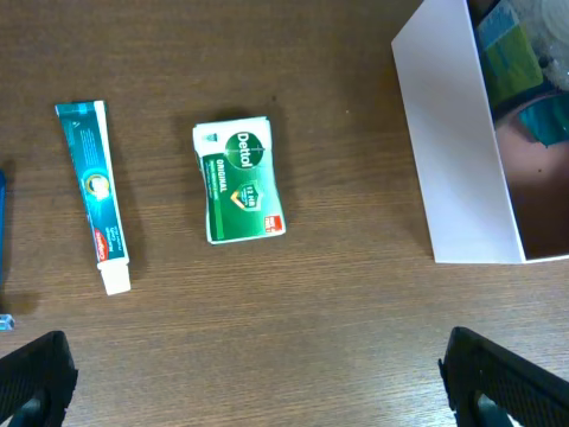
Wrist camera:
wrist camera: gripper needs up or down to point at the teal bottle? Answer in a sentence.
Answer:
Per the wrist feed, pointing the jaws at the teal bottle needs a move up.
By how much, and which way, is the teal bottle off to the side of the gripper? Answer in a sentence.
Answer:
The off-center distance of the teal bottle from the gripper centerline is 0.232 m right.
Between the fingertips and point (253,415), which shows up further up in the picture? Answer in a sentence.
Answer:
In the picture, the fingertips appear further up.
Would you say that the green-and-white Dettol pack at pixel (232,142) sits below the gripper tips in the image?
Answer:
No.
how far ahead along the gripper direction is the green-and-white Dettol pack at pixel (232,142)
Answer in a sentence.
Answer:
Looking down the gripper's axis, the fingertips are behind the green-and-white Dettol pack by 0.196 m.
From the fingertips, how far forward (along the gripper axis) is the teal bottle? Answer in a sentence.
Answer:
In the pointing direction, the distance still to close between the jaws and the teal bottle is 0.224 m.
